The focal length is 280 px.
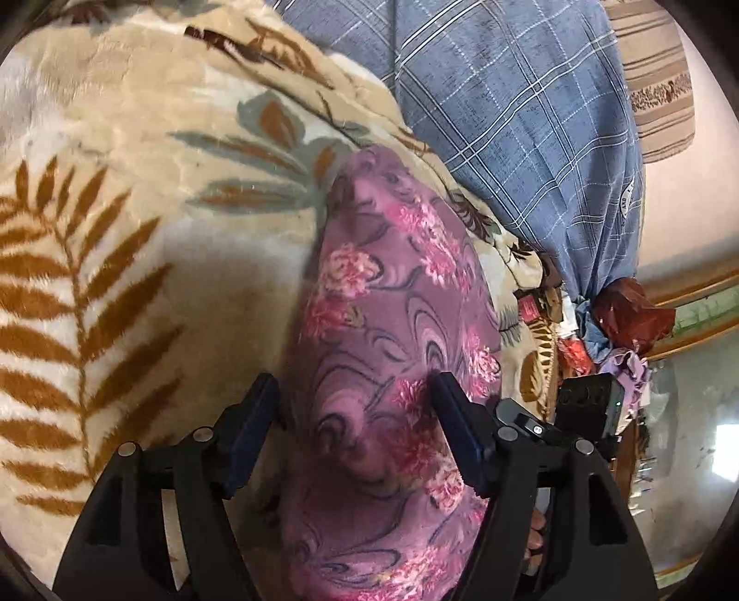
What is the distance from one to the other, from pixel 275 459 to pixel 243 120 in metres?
0.195

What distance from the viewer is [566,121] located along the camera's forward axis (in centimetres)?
27.3

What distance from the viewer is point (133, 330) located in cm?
8.6

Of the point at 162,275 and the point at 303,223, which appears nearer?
the point at 162,275

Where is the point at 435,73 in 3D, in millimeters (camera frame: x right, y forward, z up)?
(89, 232, 257)

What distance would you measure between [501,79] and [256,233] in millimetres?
348

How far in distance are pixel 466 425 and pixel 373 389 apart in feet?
0.112

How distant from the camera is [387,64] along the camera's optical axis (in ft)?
0.730

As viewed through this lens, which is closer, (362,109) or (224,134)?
(224,134)

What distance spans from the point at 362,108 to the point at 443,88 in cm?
11.0

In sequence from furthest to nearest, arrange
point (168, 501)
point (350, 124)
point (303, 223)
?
point (350, 124)
point (303, 223)
point (168, 501)

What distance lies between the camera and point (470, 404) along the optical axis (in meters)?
0.088

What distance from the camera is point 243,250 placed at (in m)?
0.127

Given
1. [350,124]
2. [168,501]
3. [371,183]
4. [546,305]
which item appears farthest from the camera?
[546,305]

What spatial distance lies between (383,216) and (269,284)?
6.3 cm

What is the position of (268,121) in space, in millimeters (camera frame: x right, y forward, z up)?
(-60, 160, 124)

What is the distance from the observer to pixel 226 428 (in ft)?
0.252

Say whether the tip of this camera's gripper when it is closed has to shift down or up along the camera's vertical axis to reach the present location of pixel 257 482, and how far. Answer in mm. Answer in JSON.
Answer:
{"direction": "down", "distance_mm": 49}

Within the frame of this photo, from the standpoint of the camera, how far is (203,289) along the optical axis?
110mm

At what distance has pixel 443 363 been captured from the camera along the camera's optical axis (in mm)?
120

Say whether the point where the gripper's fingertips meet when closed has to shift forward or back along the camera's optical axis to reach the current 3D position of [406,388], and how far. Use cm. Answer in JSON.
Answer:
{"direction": "back", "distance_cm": 3.0}

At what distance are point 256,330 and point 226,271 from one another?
1.19 inches

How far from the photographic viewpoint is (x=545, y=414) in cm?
42.9

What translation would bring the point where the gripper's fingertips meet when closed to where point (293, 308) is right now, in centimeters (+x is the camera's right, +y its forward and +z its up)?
(-3.1, 1.0, 3.2)

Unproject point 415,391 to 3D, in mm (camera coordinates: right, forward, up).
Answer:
(22, 102, -33)

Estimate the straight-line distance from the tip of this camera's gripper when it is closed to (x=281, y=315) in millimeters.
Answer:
47
